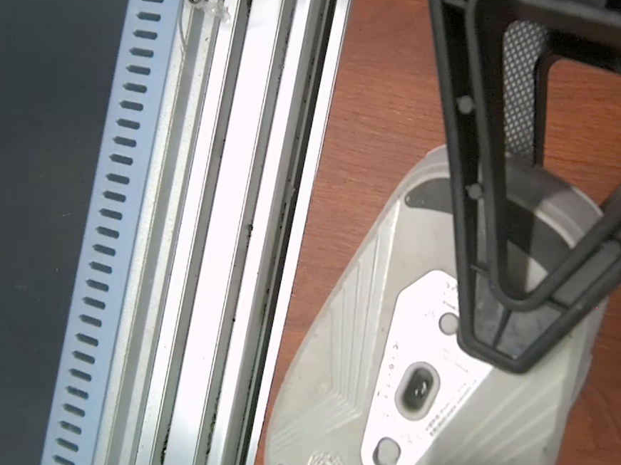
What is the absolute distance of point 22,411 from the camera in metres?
0.381

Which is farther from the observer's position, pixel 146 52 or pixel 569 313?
pixel 146 52

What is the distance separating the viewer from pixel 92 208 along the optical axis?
1.161ft

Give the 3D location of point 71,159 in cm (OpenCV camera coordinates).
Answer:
(-15.1, -4.5, 36.4)

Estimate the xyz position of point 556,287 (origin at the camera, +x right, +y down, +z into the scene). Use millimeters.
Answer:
(45, 9, 80)

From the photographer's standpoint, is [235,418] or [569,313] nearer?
[569,313]

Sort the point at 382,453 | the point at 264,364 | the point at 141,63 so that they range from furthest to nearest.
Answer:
the point at 141,63, the point at 264,364, the point at 382,453

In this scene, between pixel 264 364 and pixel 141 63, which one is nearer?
pixel 264 364

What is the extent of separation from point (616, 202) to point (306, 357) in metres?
0.076

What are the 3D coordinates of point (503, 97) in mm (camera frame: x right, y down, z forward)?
(35, -23, 83)

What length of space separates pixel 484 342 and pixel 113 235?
303 mm

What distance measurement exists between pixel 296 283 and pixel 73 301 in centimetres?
15.9

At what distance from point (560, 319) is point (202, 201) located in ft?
0.864

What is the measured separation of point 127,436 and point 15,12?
0.915ft

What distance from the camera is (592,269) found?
0.248 feet

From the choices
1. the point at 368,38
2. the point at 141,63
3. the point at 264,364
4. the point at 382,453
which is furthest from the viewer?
the point at 141,63

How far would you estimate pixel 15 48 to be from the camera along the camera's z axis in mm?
386

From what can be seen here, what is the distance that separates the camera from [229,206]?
1.015 feet

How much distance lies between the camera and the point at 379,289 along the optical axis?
105 mm

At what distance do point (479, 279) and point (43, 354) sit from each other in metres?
0.357

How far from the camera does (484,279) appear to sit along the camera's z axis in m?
0.090

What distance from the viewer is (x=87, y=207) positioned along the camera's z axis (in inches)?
14.09

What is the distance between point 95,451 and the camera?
1.144 ft
